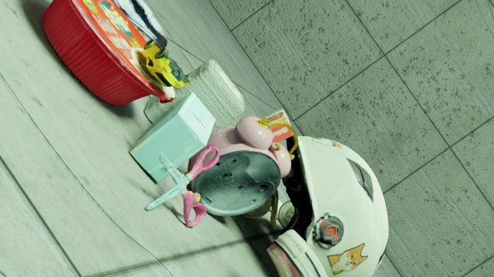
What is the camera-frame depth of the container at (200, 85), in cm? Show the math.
Edges: (150, 122), (225, 72)
Physical span across the view ≈ 12.9 cm
Apparent span = √((225 − 150)² + (122 − 72)²) = 90 px
Focal length ≈ 660 px
Depth = focal length × physical span ÷ apparent span = 660 × 12.9 ÷ 90 = 94.6 cm
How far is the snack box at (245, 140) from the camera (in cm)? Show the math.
Edges: (210, 136), (293, 135)
Physical span across the view ≈ 12.0 cm
Apparent span = √((293 − 210)² + (136 − 135)²) = 83 px
Depth = focal length × physical span ÷ apparent span = 660 × 12.0 ÷ 83 = 95.4 cm
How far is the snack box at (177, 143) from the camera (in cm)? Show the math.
Edges: (142, 169), (209, 110)
Physical span across the view ≈ 11.1 cm
Apparent span = √((209 − 142)² + (169 − 110)²) = 89 px
Depth = focal length × physical span ÷ apparent span = 660 × 11.1 ÷ 89 = 82.3 cm
